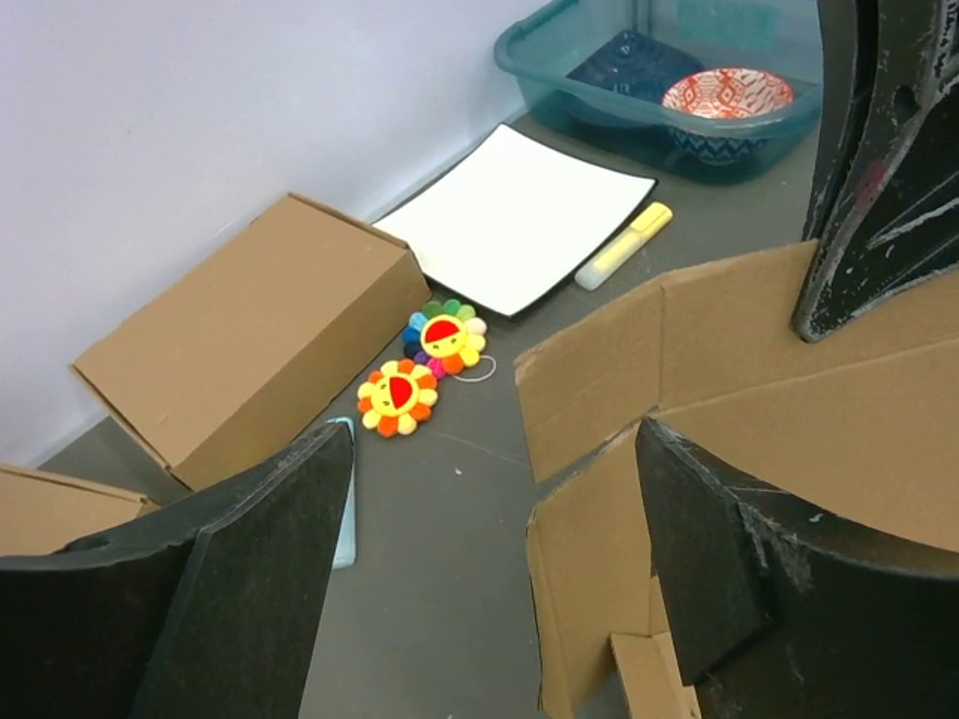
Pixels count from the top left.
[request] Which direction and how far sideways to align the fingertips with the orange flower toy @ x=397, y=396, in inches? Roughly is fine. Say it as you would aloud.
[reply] left: three inches
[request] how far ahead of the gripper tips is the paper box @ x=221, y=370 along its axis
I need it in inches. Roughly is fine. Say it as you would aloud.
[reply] eight inches
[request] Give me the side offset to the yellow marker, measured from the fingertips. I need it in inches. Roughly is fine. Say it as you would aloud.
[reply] right: six inches
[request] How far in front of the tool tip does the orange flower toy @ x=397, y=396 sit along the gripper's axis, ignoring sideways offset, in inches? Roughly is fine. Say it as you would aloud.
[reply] eight inches
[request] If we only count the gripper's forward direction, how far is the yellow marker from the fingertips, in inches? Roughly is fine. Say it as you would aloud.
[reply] fifteen inches
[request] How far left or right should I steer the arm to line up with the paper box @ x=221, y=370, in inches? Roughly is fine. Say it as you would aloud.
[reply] left: eight inches
